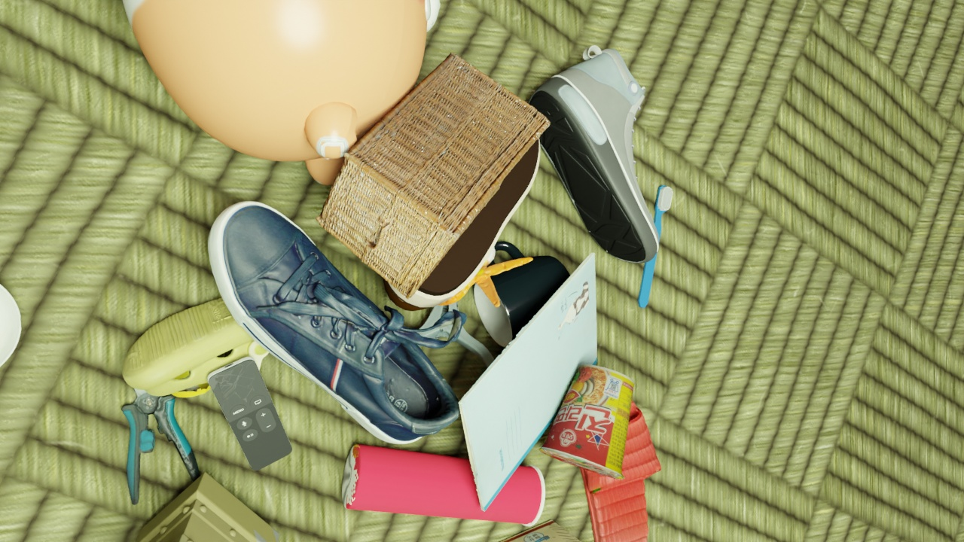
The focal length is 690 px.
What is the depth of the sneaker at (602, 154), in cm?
86.4
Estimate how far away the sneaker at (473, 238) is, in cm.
77.8
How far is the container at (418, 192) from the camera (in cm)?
62.8
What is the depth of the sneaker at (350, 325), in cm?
63.8
